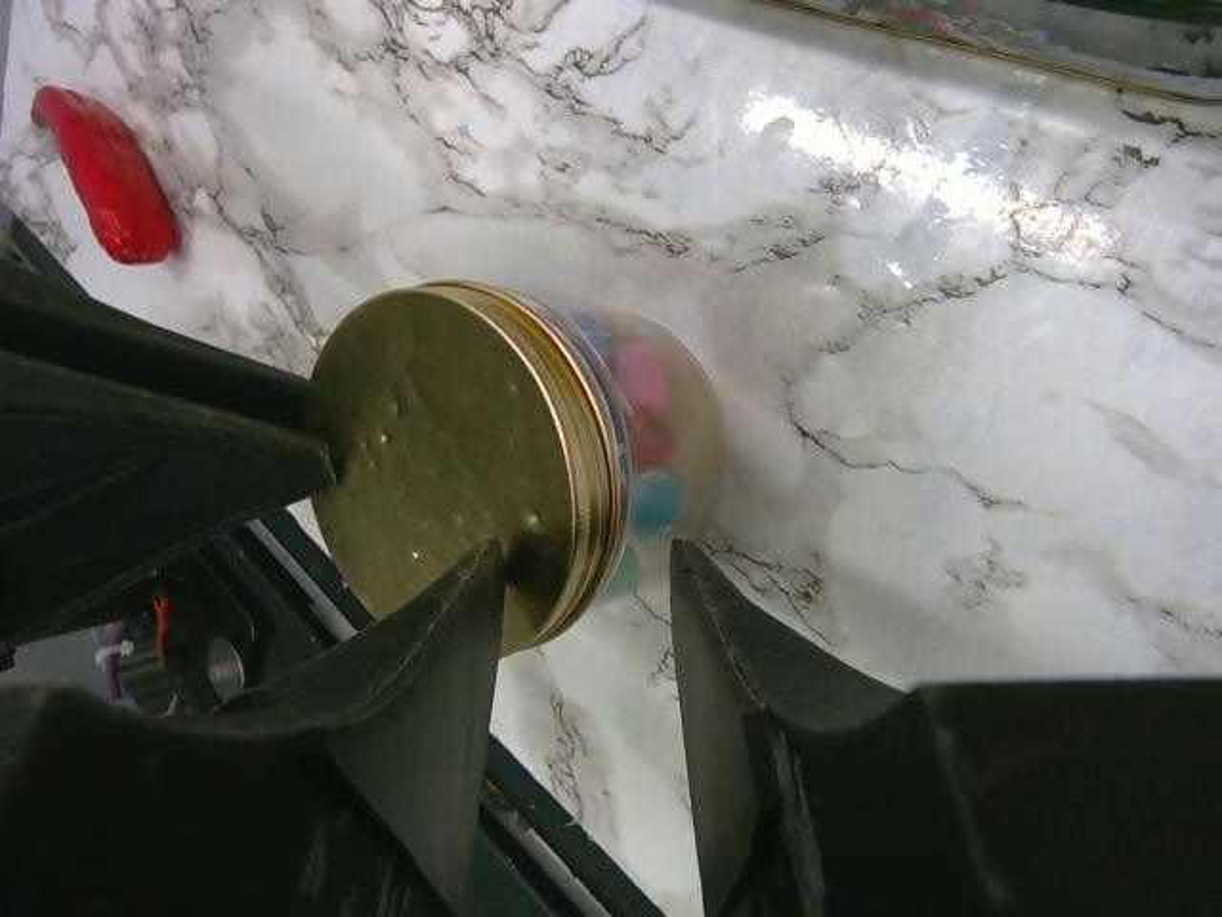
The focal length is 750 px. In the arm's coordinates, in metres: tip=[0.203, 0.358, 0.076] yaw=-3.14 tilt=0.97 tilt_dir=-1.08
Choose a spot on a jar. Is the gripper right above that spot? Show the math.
Jar: pixel (482, 411)
Spot straight below the gripper: (585, 561)
Gap right in the picture ≈ -0.017 m
Gap up in the picture ≈ 0.030 m
Picture right, in the arm's axes = (cos(yaw), sin(yaw)) = (cos(-3.14), sin(-3.14)) = (-1.000, -0.002)
Picture up, in the arm's axes = (-sin(yaw), cos(yaw)) = (0.002, -1.000)
Move = gap right * picture right + gap up * picture up = -0.017 * (-1.000, -0.002) + 0.030 * (0.002, -1.000) = (0.017, -0.030) m
New position = tip + move = (0.203, 0.358) + (0.017, -0.030) = (0.220, 0.328) m
Distance to move = sqrt(0.017^2 + (-0.030)^2) = 0.034 m
Lined up (within 0.02 m)? 0.034 >= 0.02, so no
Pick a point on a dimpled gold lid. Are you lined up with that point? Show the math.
Dimpled gold lid: pixel (434, 409)
Spot straight below the gripper: (585, 561)
Gap right in the picture ≈ -0.031 m
Gap up in the picture ≈ 0.030 m
Picture right, in the arm's axes = (cos(yaw), sin(yaw)) = (cos(-3.14), sin(-3.14)) = (-1.000, -0.002)
Picture up, in the arm's axes = (-sin(yaw), cos(yaw)) = (0.002, -1.000)
Move = gap right * picture right + gap up * picture up = -0.031 * (-1.000, -0.002) + 0.030 * (0.002, -1.000) = (0.031, -0.030) m
New position = tip + move = (0.203, 0.358) + (0.031, -0.030) = (0.234, 0.328) m
Distance to move = sqrt(0.031^2 + (-0.030)^2) = 0.043 m
Lined up (within 0.02 m)? 0.043 >= 0.02, so no
